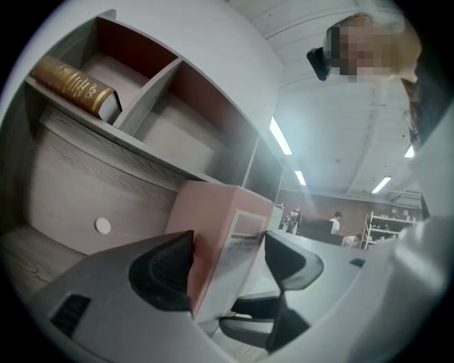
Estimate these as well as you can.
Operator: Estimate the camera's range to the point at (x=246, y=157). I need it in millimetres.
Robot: 330 millimetres.
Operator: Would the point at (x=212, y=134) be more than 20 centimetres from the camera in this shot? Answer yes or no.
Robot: Yes.
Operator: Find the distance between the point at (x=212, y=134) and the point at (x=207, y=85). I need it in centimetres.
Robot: 17.3 centimetres.
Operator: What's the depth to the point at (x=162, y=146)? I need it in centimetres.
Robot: 26.6 centimetres.
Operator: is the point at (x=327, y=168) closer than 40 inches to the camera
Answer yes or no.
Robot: No.
